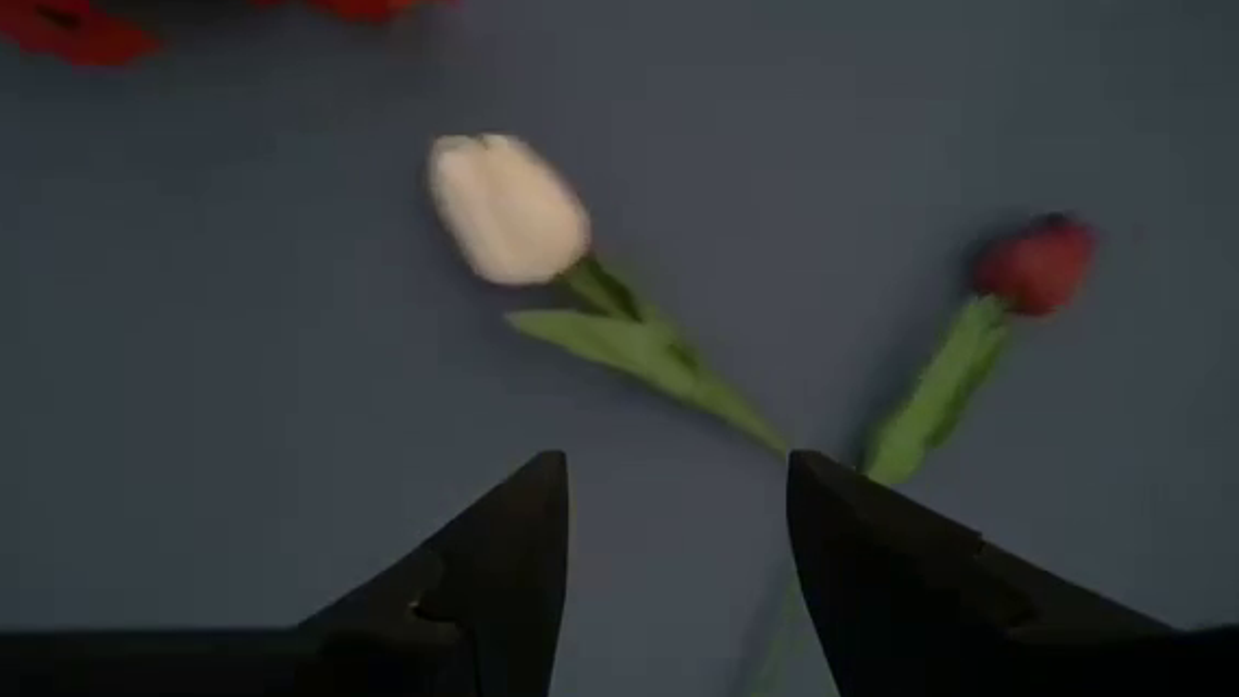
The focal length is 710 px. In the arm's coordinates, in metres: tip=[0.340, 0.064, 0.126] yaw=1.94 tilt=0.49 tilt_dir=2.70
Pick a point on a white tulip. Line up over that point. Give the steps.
White tulip: pixel (508, 208)
Spot straight below the gripper: (510, 411)
Error right in the picture ≈ -0.007 m
Error up in the picture ≈ 0.059 m
Picture right, in the arm's axes = (cos(yaw), sin(yaw)) = (cos(1.94), sin(1.94)) = (-0.361, 0.933)
Picture up, in the arm's axes = (-sin(yaw), cos(yaw)) = (-0.933, -0.361)
Move = error right * picture right + error up * picture up = -0.007 * (-0.361, 0.933) + 0.059 * (-0.933, -0.361) = (-0.053, -0.028) m
Target = tip + move = (0.340, 0.064) + (-0.053, -0.028) = (0.287, 0.036) m
Distance to move = sqrt((-0.053)^2 + (-0.028)^2) = 0.060 m
Lined up to begin with (within 0.02 m)? 0.060 >= 0.02, so no
